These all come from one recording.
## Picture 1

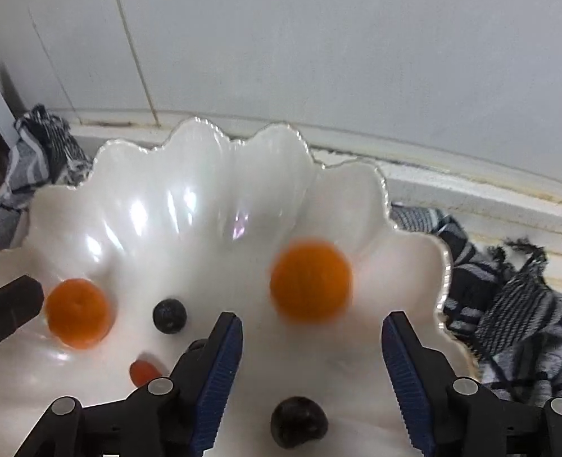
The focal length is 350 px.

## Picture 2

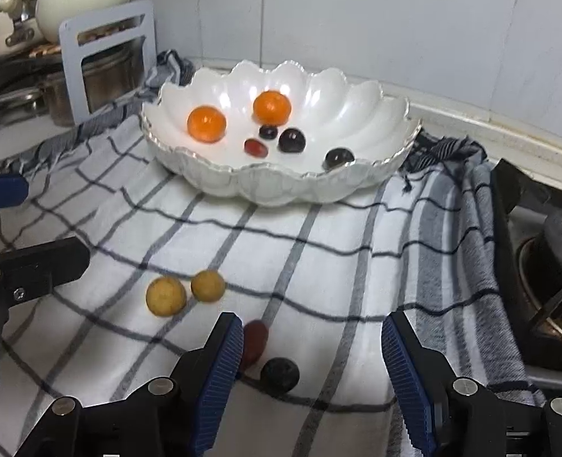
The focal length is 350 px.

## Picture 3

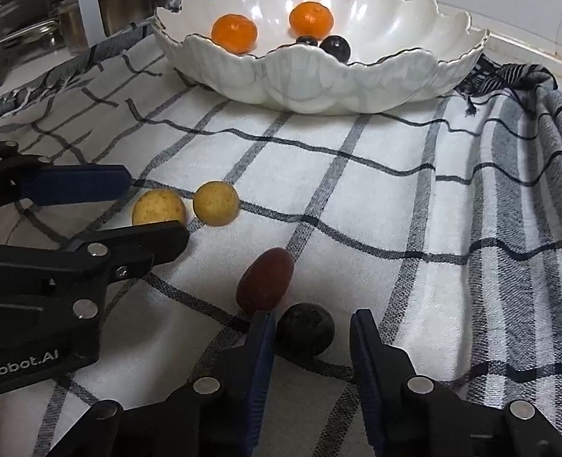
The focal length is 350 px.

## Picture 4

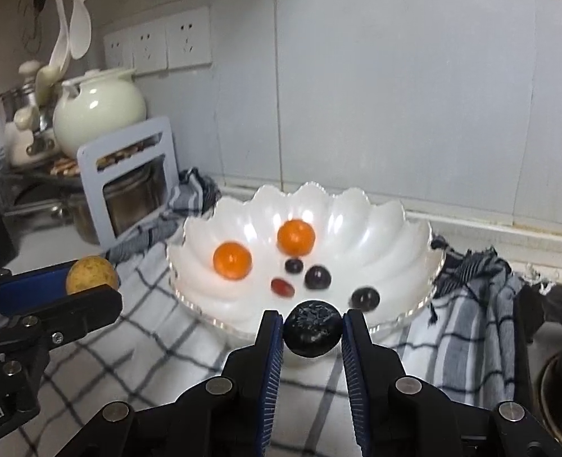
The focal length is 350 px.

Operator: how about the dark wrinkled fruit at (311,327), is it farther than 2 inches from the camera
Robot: yes
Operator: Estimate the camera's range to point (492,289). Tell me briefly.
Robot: The range from the camera to point (492,289) is 11.8 inches.
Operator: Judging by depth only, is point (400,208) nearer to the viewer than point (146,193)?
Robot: yes
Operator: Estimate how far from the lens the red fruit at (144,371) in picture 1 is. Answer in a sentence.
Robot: The z-distance from the camera to the red fruit at (144,371) in picture 1 is 7.1 inches.
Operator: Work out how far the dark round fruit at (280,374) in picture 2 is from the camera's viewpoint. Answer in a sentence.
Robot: The dark round fruit at (280,374) in picture 2 appears at a camera distance of 7.0 inches.
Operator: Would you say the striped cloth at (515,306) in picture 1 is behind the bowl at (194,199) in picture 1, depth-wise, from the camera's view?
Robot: no
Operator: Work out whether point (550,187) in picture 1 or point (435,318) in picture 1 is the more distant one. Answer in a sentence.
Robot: Of point (550,187) in picture 1 and point (435,318) in picture 1, the one with the larger depth is point (550,187) in picture 1.
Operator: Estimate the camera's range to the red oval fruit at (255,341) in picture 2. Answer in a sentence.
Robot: The camera's distance to the red oval fruit at (255,341) in picture 2 comes out to 7.6 inches.
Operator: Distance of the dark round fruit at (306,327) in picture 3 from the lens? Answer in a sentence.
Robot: The range from the camera to the dark round fruit at (306,327) in picture 3 is 4.9 inches.
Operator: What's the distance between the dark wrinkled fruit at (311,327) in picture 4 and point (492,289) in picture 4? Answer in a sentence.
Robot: The segment joining the dark wrinkled fruit at (311,327) in picture 4 and point (492,289) in picture 4 has a length of 10.8 inches.
